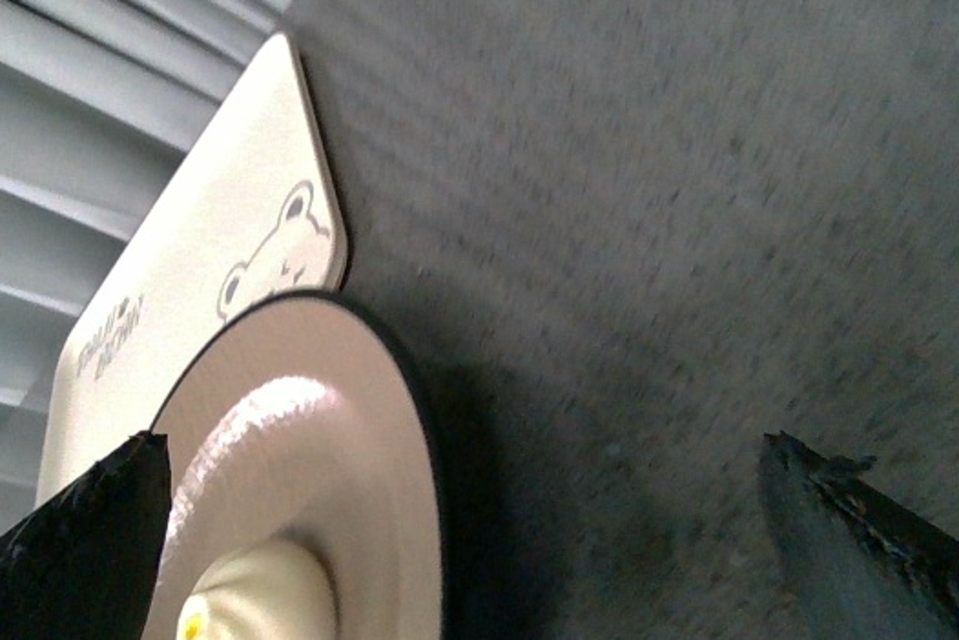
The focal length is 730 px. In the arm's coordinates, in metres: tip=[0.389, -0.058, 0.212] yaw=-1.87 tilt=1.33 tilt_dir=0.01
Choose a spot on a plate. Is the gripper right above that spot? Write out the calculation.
Plate: at (290, 423)
Where the gripper would land: (787, 588)
Offset right in the image ~ -0.144 m
Offset up in the image ~ 0.082 m
Image right, in the arm's axes = (cos(yaw), sin(yaw)) = (cos(-1.87), sin(-1.87)) = (-0.295, -0.956)
Image up, in the arm's axes = (-sin(yaw), cos(yaw)) = (0.956, -0.295)
Move = offset right * image right + offset up * image up = -0.144 * (-0.295, -0.956) + 0.082 * (0.956, -0.295) = (0.121, 0.113) m
Goal = tip + move = (0.389, -0.058) + (0.121, 0.113) = (0.510, 0.055) m
Length of the move = sqrt(0.121**2 + 0.113**2) = 0.166 m
Lined up (within 0.02 m)? 0.166 >= 0.02, so no
